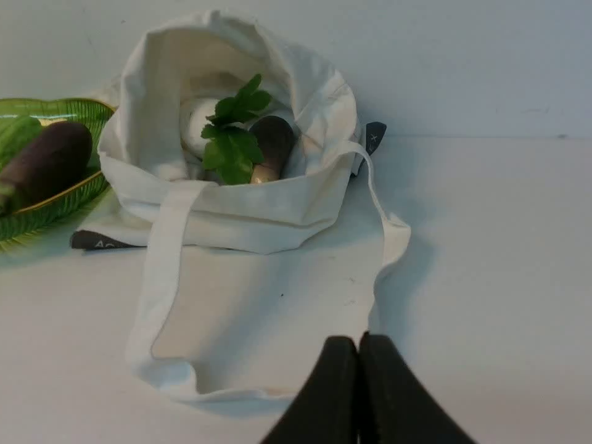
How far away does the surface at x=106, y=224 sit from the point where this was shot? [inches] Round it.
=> 17 inches
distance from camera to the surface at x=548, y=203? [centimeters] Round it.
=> 43 centimeters
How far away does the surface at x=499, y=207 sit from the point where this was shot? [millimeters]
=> 431 millimeters
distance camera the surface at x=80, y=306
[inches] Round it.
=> 14 inches
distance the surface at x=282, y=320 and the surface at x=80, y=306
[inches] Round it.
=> 5 inches
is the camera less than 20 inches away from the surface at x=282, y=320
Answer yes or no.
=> yes
